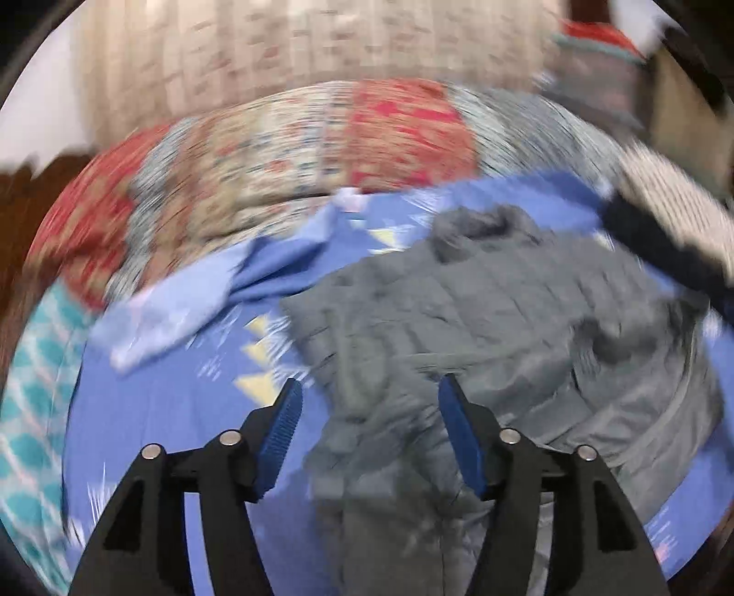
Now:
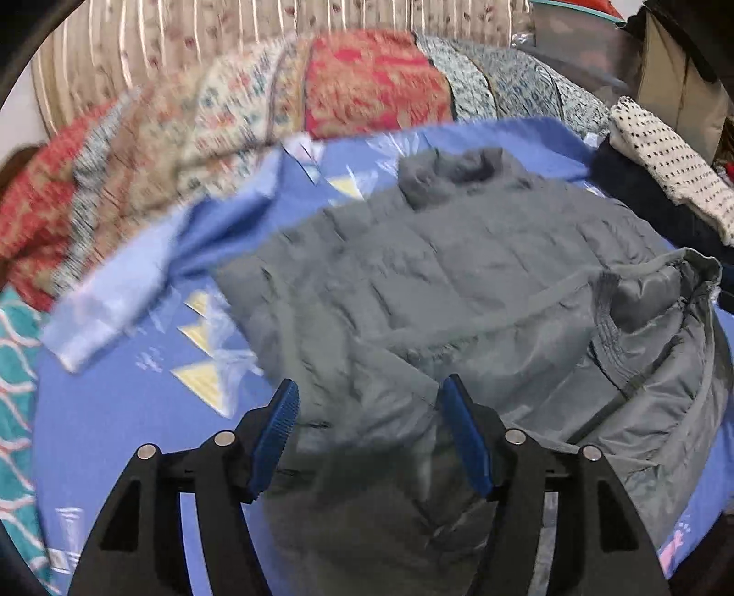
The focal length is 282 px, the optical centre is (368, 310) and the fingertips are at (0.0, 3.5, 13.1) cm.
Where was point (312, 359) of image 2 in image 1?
[358, 373]
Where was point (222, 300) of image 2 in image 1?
[280, 325]
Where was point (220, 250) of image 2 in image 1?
[276, 283]
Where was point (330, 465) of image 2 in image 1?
[359, 463]
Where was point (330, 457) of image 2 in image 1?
[359, 455]
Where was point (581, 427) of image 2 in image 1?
[558, 435]
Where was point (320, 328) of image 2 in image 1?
[367, 354]
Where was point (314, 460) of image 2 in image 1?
[346, 457]
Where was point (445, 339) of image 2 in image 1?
[455, 362]
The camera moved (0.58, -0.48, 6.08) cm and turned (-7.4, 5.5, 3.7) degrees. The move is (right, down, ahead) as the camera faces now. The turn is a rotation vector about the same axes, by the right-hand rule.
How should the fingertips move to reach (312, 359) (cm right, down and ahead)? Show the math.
Match in image 1: (358, 373)
Lens distortion: too large to triangulate
Estimated depth ~ 15.1 cm
Right of the camera = (x - centre x) * depth / focal length = (312 - 368) * 15.1 / 282 = -3.0 cm
Down from the camera = (y - centre y) * depth / focal length = (359 - 310) * 15.1 / 282 = 2.6 cm
Offset = (right, down, depth) - fingertips = (-3.0, 2.6, 15.1) - (0.0, 3.5, 13.1) = (-3.0, -0.9, 2.0) cm
Would the fingertips close on that exact spot? no
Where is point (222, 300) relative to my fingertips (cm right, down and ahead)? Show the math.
Match in image 1: (280, 325)
Lens distortion: too large to triangulate
Estimated depth ~ 25.2 cm
Right of the camera ~ -14.4 cm
Down from the camera ~ -1.0 cm
Offset = (right, down, depth) - fingertips = (-14.4, -1.0, 25.2) - (0.0, 3.5, 13.1) = (-14.4, -4.5, 12.1) cm
Would the fingertips close on that exact spot? no
